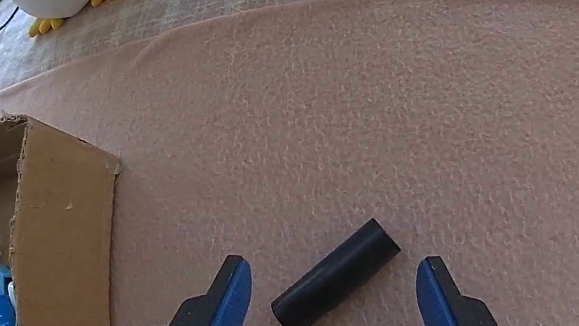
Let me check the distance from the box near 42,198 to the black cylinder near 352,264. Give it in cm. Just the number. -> 13.6
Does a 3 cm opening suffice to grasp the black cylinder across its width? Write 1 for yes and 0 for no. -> 1
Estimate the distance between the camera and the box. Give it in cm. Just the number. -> 13.0
